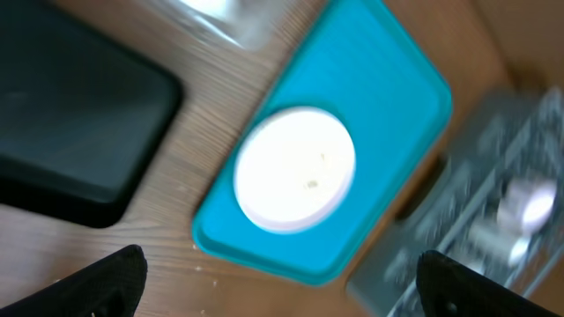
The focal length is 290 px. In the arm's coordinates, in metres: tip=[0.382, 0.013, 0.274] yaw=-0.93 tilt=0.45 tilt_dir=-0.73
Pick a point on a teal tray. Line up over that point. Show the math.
Teal tray: at (361, 74)
Going straight down, the gripper lands at: (181, 109)
Offset right in the image ≈ 0.253 m
Offset up in the image ≈ 0.033 m
Image right, in the arm's axes = (cos(yaw), sin(yaw)) = (cos(-0.93), sin(-0.93)) = (0.598, -0.802)
Image up, in the arm's axes = (-sin(yaw), cos(yaw)) = (0.802, 0.598)
Move = offset right · image right + offset up · image up = 0.253 · (0.598, -0.802) + 0.033 · (0.802, 0.598) = (0.178, -0.183) m
Target = tip + move = (0.382, 0.013) + (0.178, -0.183) = (0.560, -0.170) m
Distance to move = √(0.178² + (-0.183)²) = 0.255 m
Lined up before the move (within 0.02 m)? 0.255 ≥ 0.02, so no
